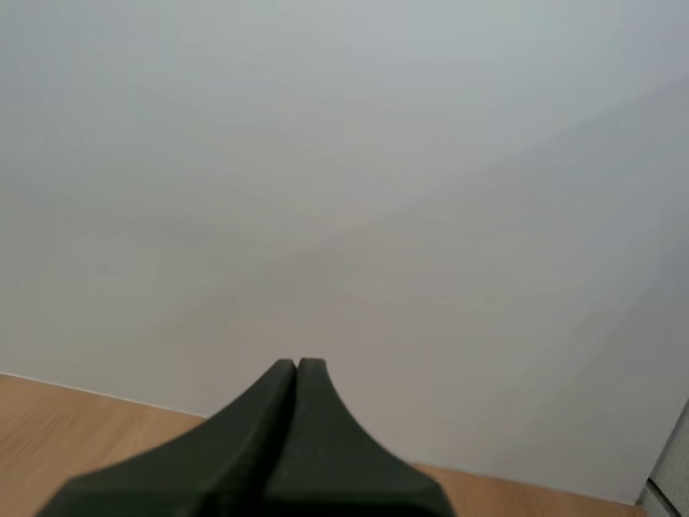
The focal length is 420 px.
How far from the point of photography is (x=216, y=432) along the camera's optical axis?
0.070 m

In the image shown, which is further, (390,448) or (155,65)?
(390,448)

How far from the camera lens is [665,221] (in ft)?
1.442

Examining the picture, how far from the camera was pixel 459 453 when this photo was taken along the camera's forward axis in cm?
54.9

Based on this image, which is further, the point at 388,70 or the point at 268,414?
the point at 388,70

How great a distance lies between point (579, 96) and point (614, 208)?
0.124 m

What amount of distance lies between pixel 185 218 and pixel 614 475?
632 mm

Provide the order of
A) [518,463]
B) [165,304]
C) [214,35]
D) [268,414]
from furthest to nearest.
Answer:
[518,463] → [165,304] → [214,35] → [268,414]

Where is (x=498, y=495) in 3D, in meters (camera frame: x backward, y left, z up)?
(-0.525, -0.193, -0.297)

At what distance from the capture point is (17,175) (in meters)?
0.467

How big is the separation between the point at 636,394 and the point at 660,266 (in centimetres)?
16.5

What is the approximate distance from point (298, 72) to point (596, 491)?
64.2cm

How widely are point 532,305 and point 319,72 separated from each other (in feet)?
1.134

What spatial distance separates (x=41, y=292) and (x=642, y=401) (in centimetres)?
75.6

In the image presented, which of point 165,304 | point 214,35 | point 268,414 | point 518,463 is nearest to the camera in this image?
point 268,414

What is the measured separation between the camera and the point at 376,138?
0.431 meters

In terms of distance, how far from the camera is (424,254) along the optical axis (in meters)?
0.469

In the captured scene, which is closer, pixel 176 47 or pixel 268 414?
pixel 268 414

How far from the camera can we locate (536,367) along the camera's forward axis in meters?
0.503

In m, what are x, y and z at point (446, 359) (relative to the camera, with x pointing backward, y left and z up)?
(-0.508, -0.121, -0.117)

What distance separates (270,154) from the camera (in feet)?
1.453

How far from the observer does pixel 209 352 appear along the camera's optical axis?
52.7 centimetres

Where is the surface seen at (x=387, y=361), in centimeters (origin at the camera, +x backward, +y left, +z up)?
(-51.4, -4.9, -12.1)
